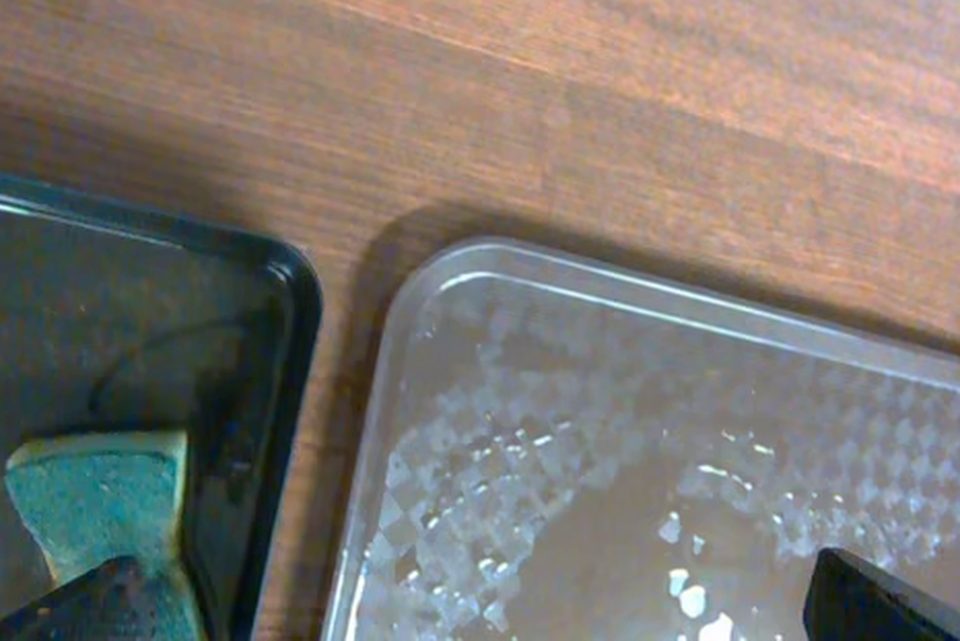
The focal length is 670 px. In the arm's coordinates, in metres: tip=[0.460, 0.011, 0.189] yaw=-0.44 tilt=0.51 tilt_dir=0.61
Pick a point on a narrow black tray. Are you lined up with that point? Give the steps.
Narrow black tray: pixel (44, 310)
Going straight down, the gripper lands at: (356, 425)
Gap right in the picture ≈ -0.117 m
Gap up in the picture ≈ 0.046 m
Picture right, in the arm's axes = (cos(yaw), sin(yaw)) = (cos(-0.44), sin(-0.44)) = (0.905, -0.426)
Picture up, in the arm's axes = (-sin(yaw), cos(yaw)) = (0.426, 0.905)
Move = gap right × picture right + gap up × picture up = -0.117 × (0.905, -0.426) + 0.046 × (0.426, 0.905) = (-0.086, 0.091) m
Target = tip + move = (0.460, 0.011) + (-0.086, 0.091) = (0.374, 0.102) m
Length of the move = √((-0.086)² + 0.091²) = 0.125 m
Lined up (within 0.02 m)? 0.125 ≥ 0.02, so no
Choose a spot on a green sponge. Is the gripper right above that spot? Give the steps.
Green sponge: pixel (95, 485)
Going straight down, the gripper lands at: (356, 425)
Gap right in the picture ≈ -0.092 m
Gap up in the picture ≈ -0.016 m
Picture right, in the arm's axes = (cos(yaw), sin(yaw)) = (cos(-0.44), sin(-0.44)) = (0.905, -0.426)
Picture up, in the arm's axes = (-sin(yaw), cos(yaw)) = (0.426, 0.905)
Move = gap right × picture right + gap up × picture up = -0.092 × (0.905, -0.426) + (-0.016) × (0.426, 0.905) = (-0.090, 0.025) m
Target = tip + move = (0.460, 0.011) + (-0.090, 0.025) = (0.370, 0.036) m
Length of the move = √((-0.090)² + 0.025²) = 0.093 m
Lined up (within 0.02 m)? 0.093 ≥ 0.02, so no
